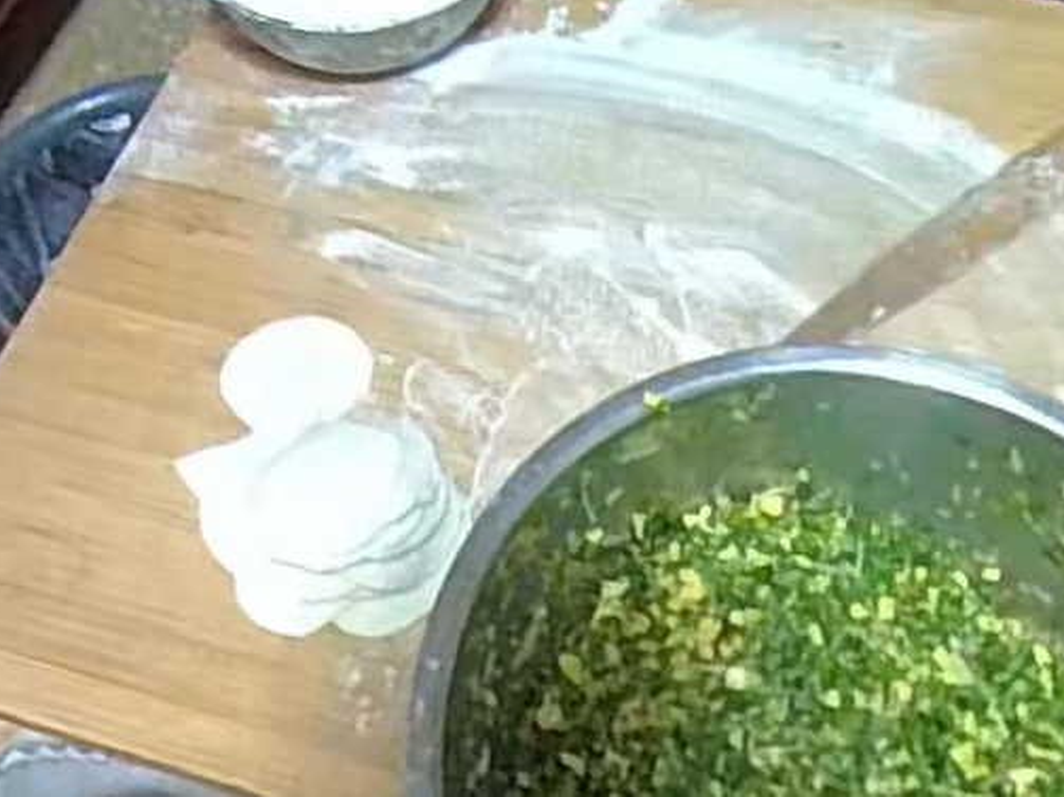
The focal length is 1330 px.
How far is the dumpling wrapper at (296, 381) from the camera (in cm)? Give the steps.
Edges: (218, 373), (373, 373)
Real size ≈ 6.3 cm
Apparent size = 373 − 218 = 155 px
Distance from the camera = focal length × real size / apparent size = 1330 × 6.3 / 155 = 54.1 cm
